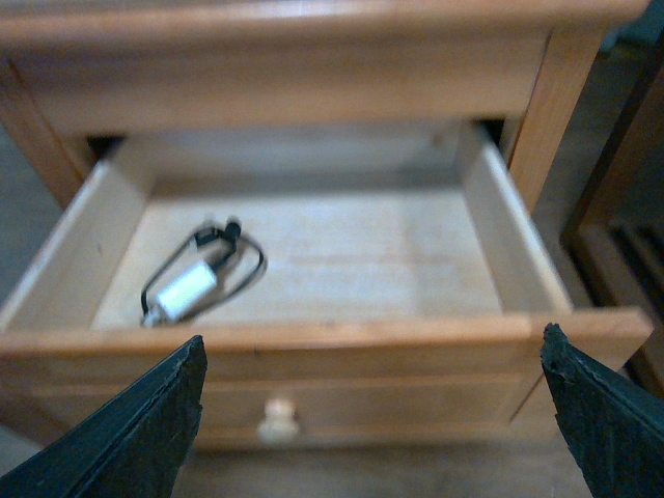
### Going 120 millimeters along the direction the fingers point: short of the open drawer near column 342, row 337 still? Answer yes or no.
no

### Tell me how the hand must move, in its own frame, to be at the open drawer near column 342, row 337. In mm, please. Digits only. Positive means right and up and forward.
-3, -65, 77

